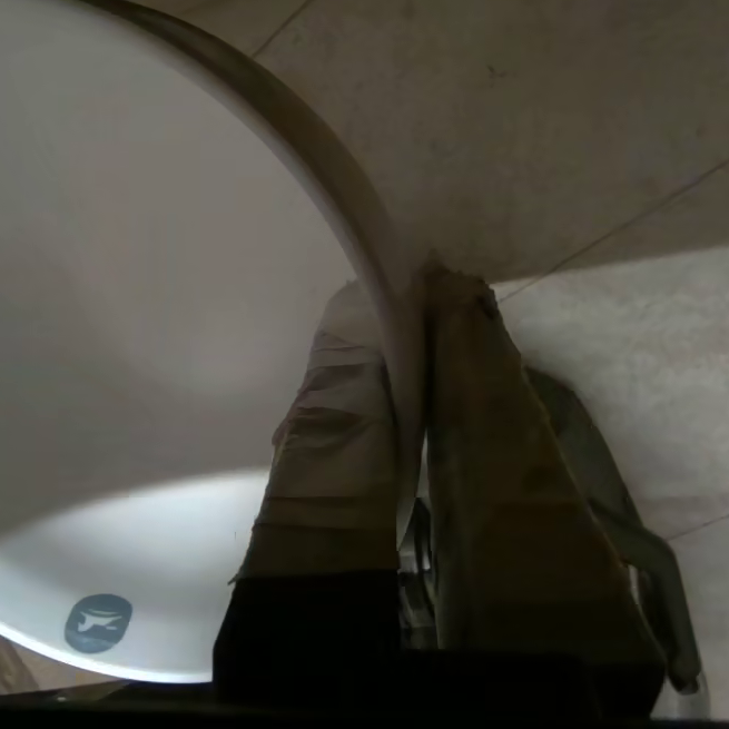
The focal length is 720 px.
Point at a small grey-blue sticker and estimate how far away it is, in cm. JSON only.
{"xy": [98, 621], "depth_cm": 15.8}
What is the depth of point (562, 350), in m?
0.728
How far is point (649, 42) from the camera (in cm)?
58.3
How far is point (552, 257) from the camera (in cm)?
68.7
